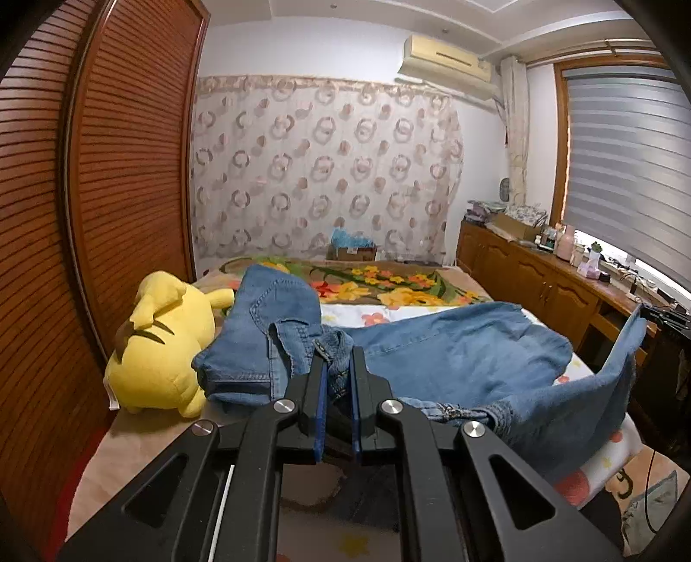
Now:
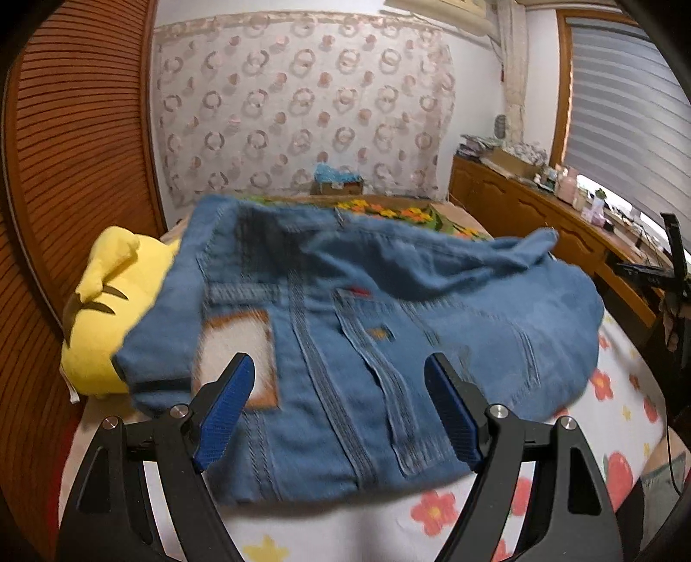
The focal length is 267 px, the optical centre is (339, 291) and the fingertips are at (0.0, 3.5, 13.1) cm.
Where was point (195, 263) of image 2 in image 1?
[249, 315]
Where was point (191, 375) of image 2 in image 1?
[270, 382]
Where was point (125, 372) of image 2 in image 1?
[208, 376]
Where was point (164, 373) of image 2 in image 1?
[238, 379]
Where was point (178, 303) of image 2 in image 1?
[240, 339]
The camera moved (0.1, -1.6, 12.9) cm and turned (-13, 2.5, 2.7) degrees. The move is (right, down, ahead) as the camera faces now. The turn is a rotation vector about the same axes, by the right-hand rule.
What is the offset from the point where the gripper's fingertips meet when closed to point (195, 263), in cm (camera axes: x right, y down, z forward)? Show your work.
Same point in image 1: (249, 315)
Lens distortion: too large to triangulate
Depth by eye ≈ 26.5 cm
Right of the camera ≈ -16.1 cm
Down from the camera ≈ -3.0 cm
From the fingertips = (right, down, depth) - fingertips = (-16.1, -3.0, 26.5) - (0.0, 3.5, 13.1) = (-16.1, -6.5, 13.4) cm
Between the fingers? no
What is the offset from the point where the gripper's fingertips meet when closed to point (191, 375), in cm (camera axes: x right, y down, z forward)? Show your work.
Same point in image 1: (270, 382)
Lens distortion: too large to triangulate
Depth by eye ≈ 15.6 cm
Right of the camera ≈ -10.2 cm
Down from the camera ≈ 5.8 cm
From the fingertips = (right, down, depth) - fingertips = (-10.2, 5.8, 15.6) - (0.0, 3.5, 13.1) = (-10.2, 2.3, 2.5) cm
Between the fingers? no
